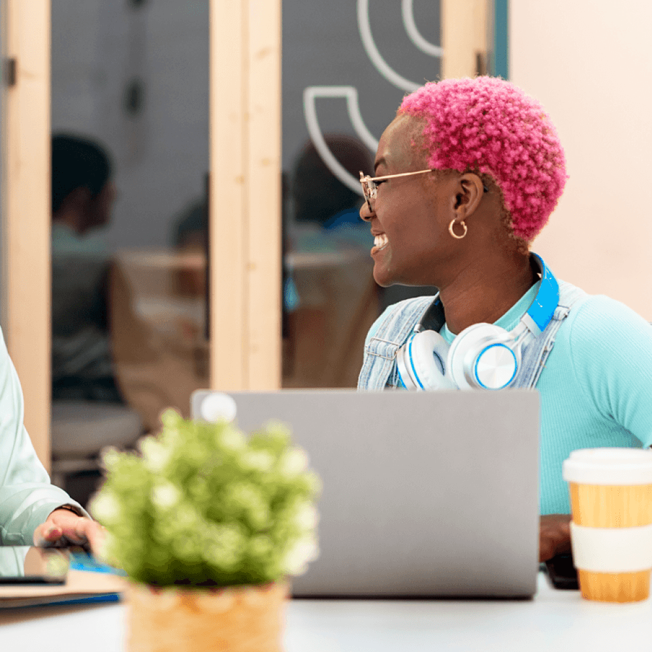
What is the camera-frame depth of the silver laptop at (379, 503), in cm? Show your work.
Edge pixels: (192, 414), (539, 414)
True size across the view ≈ 33.9 cm
Apparent size = 539 − 192 = 347 px
Focal length ≈ 2430 px
Distance = focal length × true size / apparent size = 2430 × 33.9 / 347 = 237.4 cm
